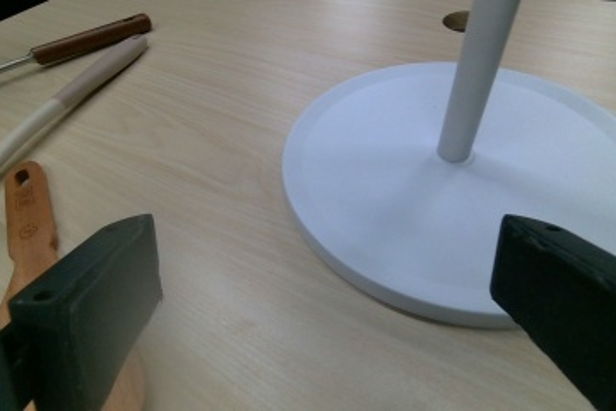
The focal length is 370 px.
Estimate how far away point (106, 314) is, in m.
0.070
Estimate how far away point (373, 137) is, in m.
0.237
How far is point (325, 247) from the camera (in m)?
0.187
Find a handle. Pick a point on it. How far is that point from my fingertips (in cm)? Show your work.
Where the fingertips would meet: at (320, 226), depth ≈ 11.2 cm
Handle: at (106, 35), depth ≈ 39.6 cm
Forward = object depth - fingertip depth = 39.6 - 11.2 = 28.4 cm
Right of the fingertips ≈ -20.7 cm
Down from the fingertips ≈ -18.8 cm
Straight-line distance = √(forward² + right² + down²) = √(28.4² + (-20.7)² + (-18.8)²) = 39.9 cm
